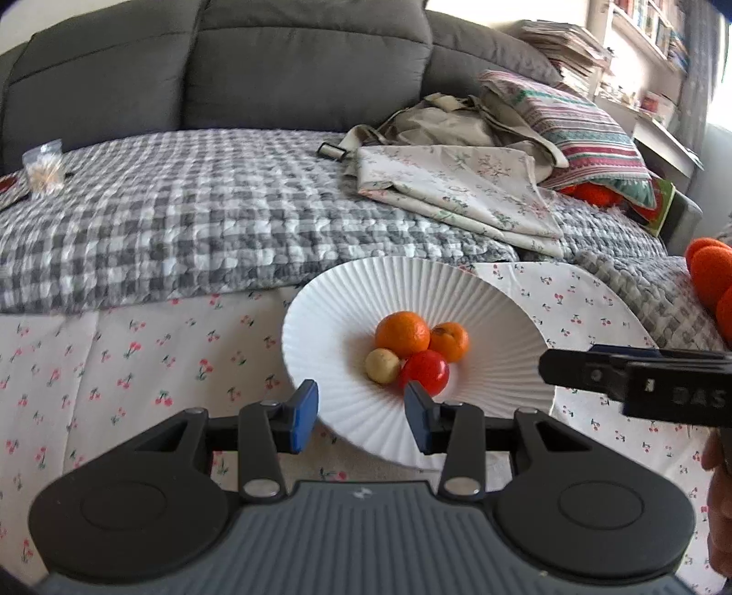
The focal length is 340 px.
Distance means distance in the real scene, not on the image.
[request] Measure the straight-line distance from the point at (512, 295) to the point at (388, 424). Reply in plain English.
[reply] Looks like 238mm.
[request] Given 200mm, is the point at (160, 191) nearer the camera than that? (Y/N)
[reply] N
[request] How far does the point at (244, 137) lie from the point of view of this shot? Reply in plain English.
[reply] The camera is 594mm from the point at (244, 137).
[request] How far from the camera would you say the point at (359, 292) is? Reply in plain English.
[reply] I'd say 303mm.
